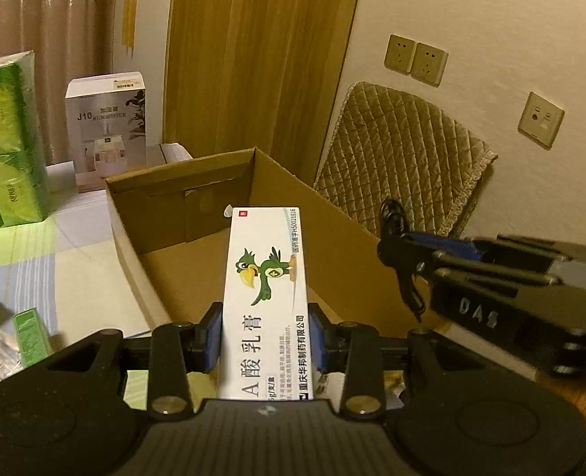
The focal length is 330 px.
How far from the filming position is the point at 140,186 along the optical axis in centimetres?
35.8

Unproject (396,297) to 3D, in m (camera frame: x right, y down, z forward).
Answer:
(0.106, 0.061, 0.326)

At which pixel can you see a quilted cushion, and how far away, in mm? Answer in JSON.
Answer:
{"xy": [402, 156], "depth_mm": 724}

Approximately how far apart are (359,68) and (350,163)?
0.898 feet

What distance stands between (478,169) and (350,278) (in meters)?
0.408

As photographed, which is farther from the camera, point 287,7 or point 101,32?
point 101,32

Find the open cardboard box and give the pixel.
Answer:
[140,253]

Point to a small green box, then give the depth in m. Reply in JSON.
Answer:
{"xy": [31, 331], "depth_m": 0.236}

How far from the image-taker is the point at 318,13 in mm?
699

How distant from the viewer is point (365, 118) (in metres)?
0.782

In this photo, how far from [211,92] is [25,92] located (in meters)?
0.432

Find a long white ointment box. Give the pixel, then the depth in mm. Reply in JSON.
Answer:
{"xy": [267, 285], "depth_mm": 152}

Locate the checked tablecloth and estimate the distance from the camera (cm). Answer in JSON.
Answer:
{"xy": [51, 253], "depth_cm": 38.0}

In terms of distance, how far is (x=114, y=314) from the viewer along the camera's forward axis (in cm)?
34.2

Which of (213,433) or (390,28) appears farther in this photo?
(390,28)

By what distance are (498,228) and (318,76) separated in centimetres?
59.9

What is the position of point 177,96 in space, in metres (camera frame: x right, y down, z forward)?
(-0.243, -0.303, 0.637)

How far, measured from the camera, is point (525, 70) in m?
0.479

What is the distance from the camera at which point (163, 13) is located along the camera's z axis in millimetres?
541

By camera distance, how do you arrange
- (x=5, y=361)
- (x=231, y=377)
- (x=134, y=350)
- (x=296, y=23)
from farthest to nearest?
(x=296, y=23), (x=5, y=361), (x=231, y=377), (x=134, y=350)

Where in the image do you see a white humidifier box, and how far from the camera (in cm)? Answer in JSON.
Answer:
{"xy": [109, 129], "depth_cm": 45.5}

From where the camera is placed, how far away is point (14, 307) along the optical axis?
11.74 inches

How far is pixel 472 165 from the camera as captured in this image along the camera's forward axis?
585 mm
